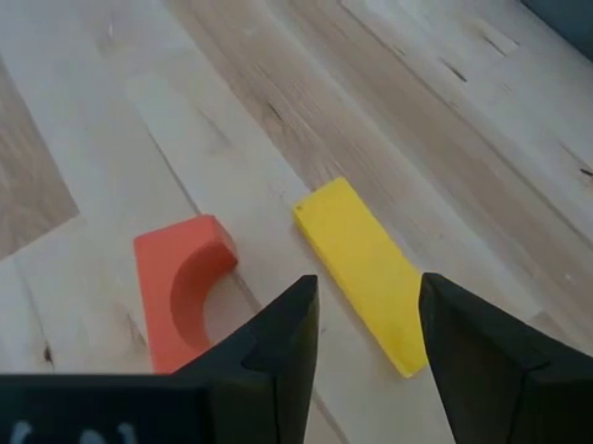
Question: Who is nearer to the camera, point (67, 302) or point (457, 371)?
Answer: Point (457, 371)

Question: Estimate the distance between the camera and point (54, 63). I need it in cm.
Answer: 22 cm

Question: What's the distance between point (441, 220) and point (40, 51) in cm?
Answer: 22 cm

